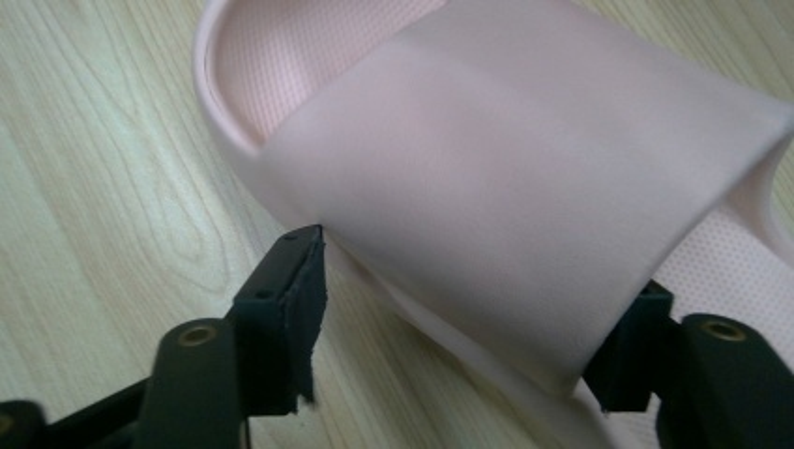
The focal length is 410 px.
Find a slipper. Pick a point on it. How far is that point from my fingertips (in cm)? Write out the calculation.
Where the fingertips would meet: pixel (428, 247), depth ≈ 11.2 cm
Slipper: pixel (527, 165), depth ≈ 8.8 cm
Ahead = object depth - fingertip depth = 8.8 - 11.2 = -2.4 cm
Right of the fingertips ≈ 1.9 cm
Down from the fingertips ≈ -1.9 cm
Total distance = sqrt(ahead^2 + right^2 + down^2) = sqrt((-2.4)^2 + 1.9^2 + (-1.9)^2) = 3.6 cm
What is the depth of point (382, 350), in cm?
13.9
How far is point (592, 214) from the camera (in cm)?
8.1
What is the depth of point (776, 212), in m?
0.147
